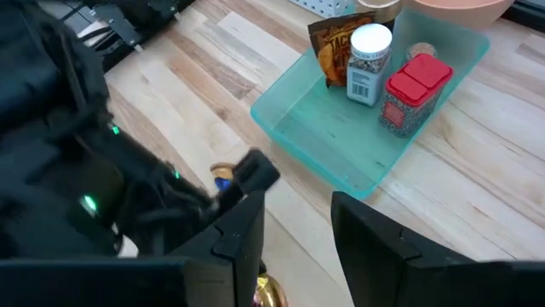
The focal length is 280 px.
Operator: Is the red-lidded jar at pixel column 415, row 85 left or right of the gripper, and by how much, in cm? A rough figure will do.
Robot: Right 15 centimeters.
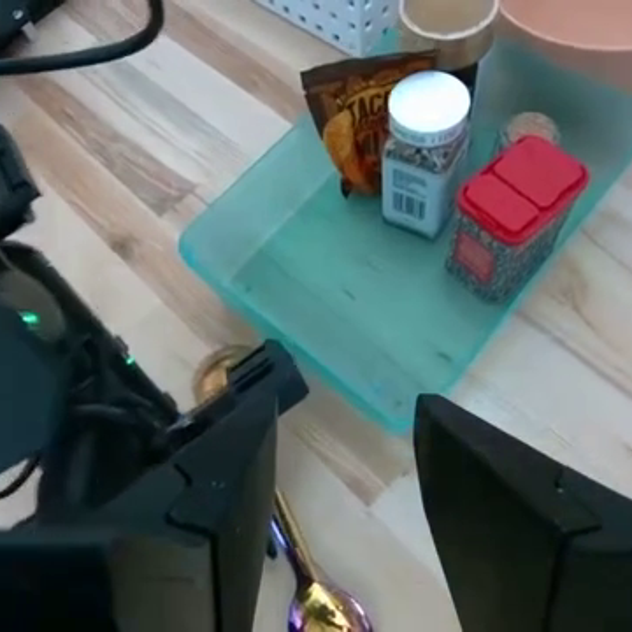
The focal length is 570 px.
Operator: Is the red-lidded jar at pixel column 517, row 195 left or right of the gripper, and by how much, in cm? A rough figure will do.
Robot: Right 11 centimeters.
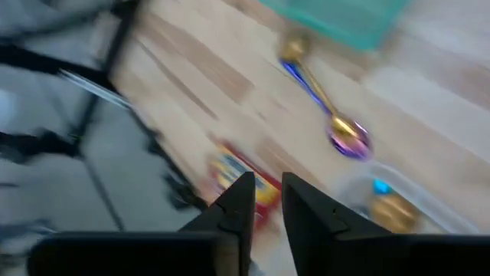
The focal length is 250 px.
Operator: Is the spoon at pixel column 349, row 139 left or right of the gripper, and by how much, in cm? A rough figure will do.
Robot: Right 13 centimeters.
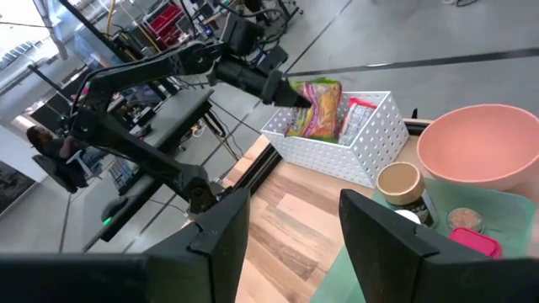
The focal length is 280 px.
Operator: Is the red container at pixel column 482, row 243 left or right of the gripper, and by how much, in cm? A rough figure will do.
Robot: Right 22 centimeters.
